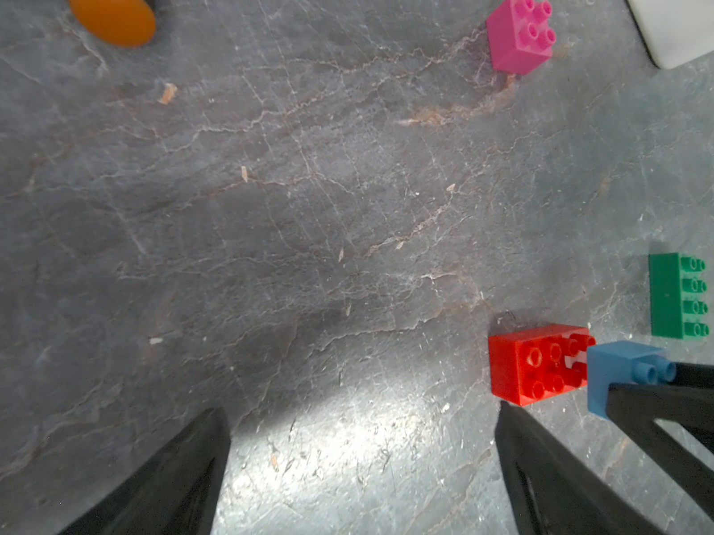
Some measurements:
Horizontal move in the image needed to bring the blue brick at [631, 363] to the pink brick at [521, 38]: left.
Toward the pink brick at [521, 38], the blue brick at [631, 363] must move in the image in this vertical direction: up.
